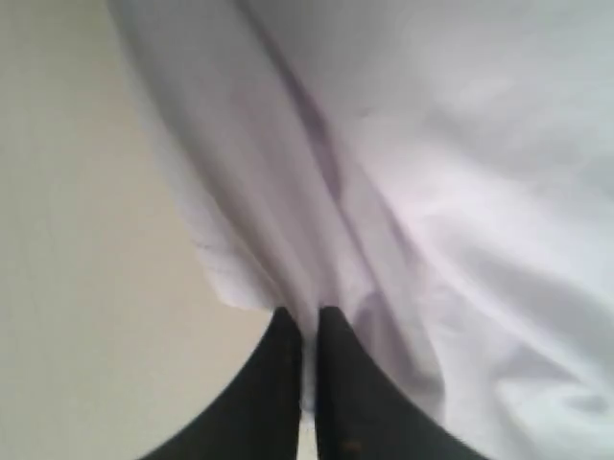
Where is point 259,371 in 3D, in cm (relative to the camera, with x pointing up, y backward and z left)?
(-2.9, -8.5, 0.8)

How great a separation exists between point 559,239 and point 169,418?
0.462ft

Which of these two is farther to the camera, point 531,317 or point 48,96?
point 531,317

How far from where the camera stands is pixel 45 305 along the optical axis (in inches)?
5.62

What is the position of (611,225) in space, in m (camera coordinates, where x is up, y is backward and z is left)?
(-0.004, -0.155, -0.099)

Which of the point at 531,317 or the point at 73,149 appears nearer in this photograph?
the point at 73,149

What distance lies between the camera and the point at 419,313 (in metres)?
0.167

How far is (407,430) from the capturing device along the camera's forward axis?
0.222ft

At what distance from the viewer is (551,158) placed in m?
0.152

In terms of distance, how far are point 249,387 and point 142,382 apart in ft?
0.287

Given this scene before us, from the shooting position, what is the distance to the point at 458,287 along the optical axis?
0.164 metres

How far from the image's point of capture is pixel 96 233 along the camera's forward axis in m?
0.140

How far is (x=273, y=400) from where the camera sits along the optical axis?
76 mm

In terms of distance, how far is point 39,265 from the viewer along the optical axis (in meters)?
0.140

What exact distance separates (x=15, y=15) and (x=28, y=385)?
0.354 ft

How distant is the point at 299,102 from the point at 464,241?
0.072 metres

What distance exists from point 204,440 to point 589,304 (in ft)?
0.475

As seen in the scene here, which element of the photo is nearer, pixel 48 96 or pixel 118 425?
pixel 48 96

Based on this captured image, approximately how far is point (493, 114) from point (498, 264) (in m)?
0.050

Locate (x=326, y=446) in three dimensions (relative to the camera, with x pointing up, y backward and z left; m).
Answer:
(-0.041, -0.082, -0.004)

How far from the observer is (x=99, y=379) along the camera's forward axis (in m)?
0.150
